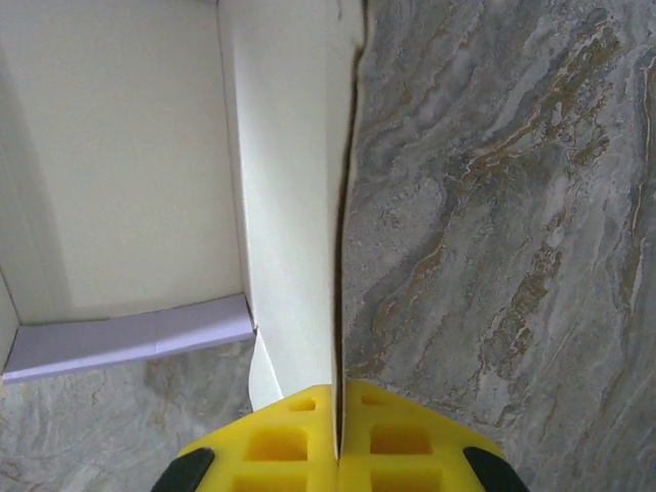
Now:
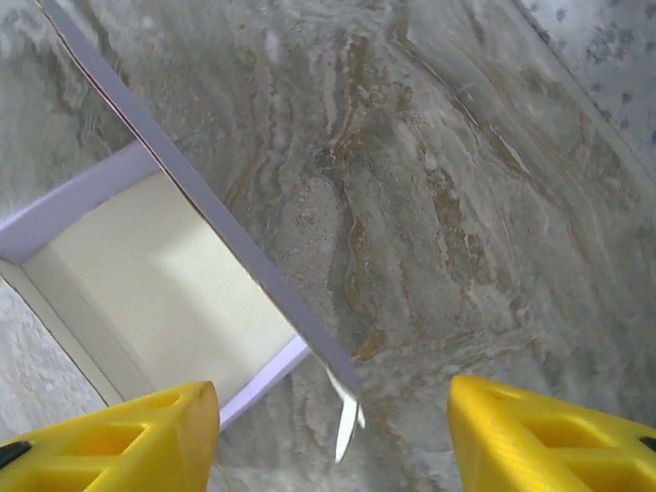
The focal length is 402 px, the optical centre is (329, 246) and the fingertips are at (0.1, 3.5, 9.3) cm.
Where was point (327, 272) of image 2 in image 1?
[373, 282]
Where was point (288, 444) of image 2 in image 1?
[236, 401]
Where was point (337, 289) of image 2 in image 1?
[371, 304]
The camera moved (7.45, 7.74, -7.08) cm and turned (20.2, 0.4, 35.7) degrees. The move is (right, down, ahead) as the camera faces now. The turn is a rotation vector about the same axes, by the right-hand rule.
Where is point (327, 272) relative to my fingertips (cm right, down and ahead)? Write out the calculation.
Match in image 1: (373, 282)
Lens distortion: small
Without the rotation = (373, 282) rotated by (-20.2, -0.4, -35.7) degrees = (433, 390)
Parallax in y = 390 - 272 = 118 px
Pixels from centre = 390 - 246 = 144 px
Depth = (focal length · move down - pixels from centre · move ahead) / parallax = (402 · 7.74 - 144 · (-7.08)) / 118 = (3111.48 - (-1019.52)) / 118 = 4131 / 118 = 35.0 cm
Right of the camera = (x - centre x) · depth / focal length = (327 - 329) · 35.0 / 402 = -0.2 cm
Down from the camera = (y - centre y) · depth / focal length = (272 - 246) · 35.0 / 402 = 2.3 cm
From the fingertips = (right, down, depth) - fingertips = (-0.2, 2.3, 35.0) - (0.1, 3.5, 9.3) = (-0.3, -1.2, 25.7) cm
Would the fingertips close on that exact spot? no
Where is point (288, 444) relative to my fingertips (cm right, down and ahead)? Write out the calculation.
Match in image 1: (236, 401)
Lens distortion: small
Without the rotation = (236, 401) rotated by (-20.2, -0.4, -35.7) degrees = (396, 626)
Parallax in y = 626 - 444 = 182 px
Pixels from centre = 626 - 246 = 380 px
Depth = (focal length · move down - pixels from centre · move ahead) / parallax = (402 · 7.74 - 380 · (-7.08)) / 182 = (3111.48 - (-2690.4)) / 182 = 5801.88 / 182 = 31.9 cm
Right of the camera ≈ -3.3 cm
Down from the camera ≈ 15.9 cm
From the fingertips = (right, down, depth) - fingertips = (-3.3, 15.9, 31.9) - (0.1, 3.5, 9.3) = (-3.4, 12.4, 22.6) cm
Would the fingertips close on that exact spot? no
